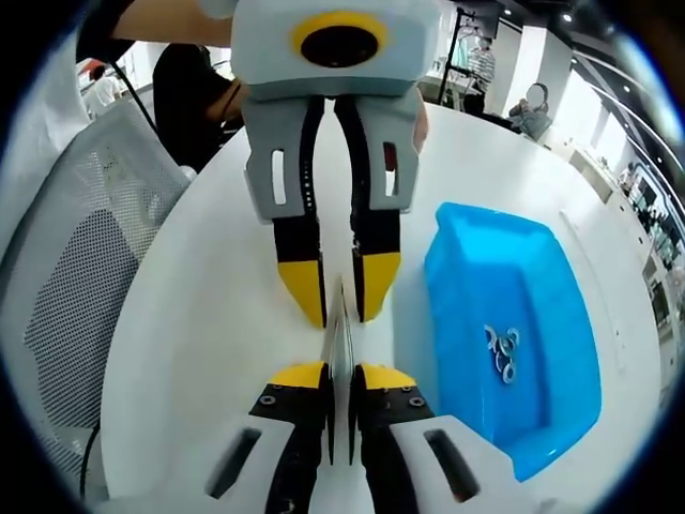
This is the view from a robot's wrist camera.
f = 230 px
A string stretched from the surface at (228, 284) to the tweezers seen at (340, 343) would measure 9 cm.
A string stretched from the surface at (485, 408) to the surface at (477, 231) would measure 12 cm.
A string stretched from the surface at (473, 177) to the surface at (410, 232) would measure 17 cm.
A string stretched from the surface at (265, 181) to the surface at (279, 117) would measure 3 cm.
From the lens, the surface at (265, 181) is about 10 cm away.
